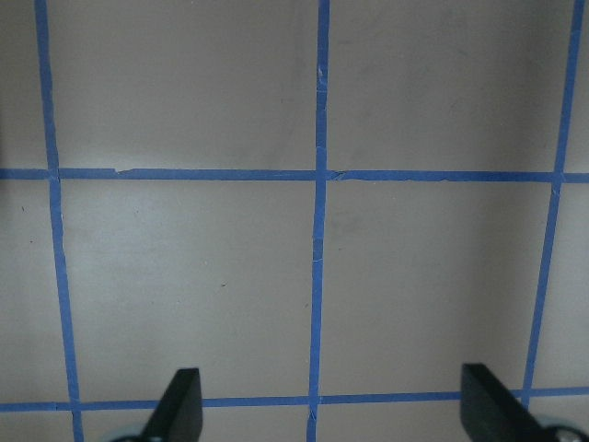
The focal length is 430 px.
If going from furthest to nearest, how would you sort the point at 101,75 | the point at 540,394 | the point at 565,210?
the point at 540,394 > the point at 565,210 > the point at 101,75

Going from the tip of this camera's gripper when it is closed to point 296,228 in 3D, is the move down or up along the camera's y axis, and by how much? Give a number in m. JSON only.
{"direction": "up", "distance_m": 0.050}

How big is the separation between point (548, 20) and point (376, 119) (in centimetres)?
18.3

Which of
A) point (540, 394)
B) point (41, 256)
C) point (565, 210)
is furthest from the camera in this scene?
point (540, 394)

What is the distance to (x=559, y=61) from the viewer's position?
15.94 inches

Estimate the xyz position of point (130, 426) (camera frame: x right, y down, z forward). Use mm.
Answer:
(-175, 216, 449)

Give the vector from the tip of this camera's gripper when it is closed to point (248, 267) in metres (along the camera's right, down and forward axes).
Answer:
(-0.060, -0.012, 0.263)

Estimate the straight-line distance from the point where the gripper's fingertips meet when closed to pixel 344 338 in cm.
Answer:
29.6

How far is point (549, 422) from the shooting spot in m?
0.485

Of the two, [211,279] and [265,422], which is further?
[265,422]

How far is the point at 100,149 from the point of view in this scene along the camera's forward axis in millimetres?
391

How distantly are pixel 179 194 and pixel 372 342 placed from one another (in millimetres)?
247

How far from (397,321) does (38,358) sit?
0.365 m

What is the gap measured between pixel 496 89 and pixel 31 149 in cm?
43.4

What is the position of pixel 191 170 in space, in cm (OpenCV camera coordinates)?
(-9.8, -4.7, 40.1)

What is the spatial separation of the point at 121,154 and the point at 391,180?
25.6 cm

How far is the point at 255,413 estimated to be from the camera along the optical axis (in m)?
0.457

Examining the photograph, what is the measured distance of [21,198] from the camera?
394 mm

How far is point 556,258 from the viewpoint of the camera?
446 mm

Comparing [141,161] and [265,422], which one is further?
[265,422]

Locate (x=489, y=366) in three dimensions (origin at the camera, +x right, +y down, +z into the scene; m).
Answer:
(0.210, 0.159, 0.466)

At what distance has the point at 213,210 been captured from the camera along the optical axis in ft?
1.344

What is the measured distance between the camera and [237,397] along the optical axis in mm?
451

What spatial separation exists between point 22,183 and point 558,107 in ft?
1.677

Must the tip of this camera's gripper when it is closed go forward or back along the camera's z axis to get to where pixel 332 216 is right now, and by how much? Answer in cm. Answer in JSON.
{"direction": "forward", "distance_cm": 26.0}

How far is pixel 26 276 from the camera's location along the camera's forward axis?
40.9 cm

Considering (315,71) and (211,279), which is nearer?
(315,71)
